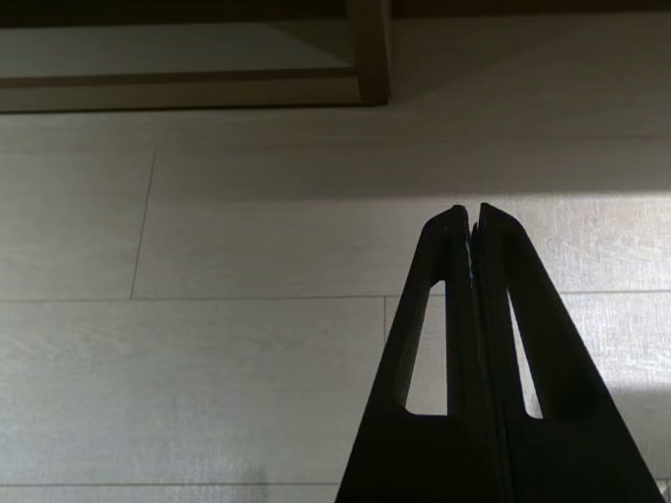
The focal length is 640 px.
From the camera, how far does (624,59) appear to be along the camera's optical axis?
77.4 centimetres

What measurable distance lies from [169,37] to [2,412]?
458mm

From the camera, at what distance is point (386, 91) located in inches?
30.45

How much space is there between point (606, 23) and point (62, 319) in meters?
0.754

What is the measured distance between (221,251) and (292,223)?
0.087 metres

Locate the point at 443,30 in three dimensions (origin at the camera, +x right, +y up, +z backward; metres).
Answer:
(0.143, 0.290, -0.827)

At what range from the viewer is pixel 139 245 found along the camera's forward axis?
779mm

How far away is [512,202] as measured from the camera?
700mm

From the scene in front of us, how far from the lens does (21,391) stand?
0.737 meters

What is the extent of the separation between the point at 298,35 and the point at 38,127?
356mm

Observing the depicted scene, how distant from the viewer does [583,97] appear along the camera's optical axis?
30.02 inches

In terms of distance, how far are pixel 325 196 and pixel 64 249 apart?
311mm

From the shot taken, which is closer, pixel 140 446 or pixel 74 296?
pixel 140 446

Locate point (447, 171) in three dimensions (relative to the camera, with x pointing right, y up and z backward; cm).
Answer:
(13.5, 9.6, -75.4)

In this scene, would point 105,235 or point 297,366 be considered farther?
point 105,235

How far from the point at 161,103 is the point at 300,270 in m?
0.281

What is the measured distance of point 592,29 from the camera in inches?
31.31

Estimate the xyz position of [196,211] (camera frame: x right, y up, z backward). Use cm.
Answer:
(-16.1, 4.8, -78.5)

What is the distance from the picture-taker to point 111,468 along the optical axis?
2.263 ft

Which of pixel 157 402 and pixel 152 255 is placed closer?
pixel 157 402

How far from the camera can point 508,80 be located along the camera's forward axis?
78.7 centimetres
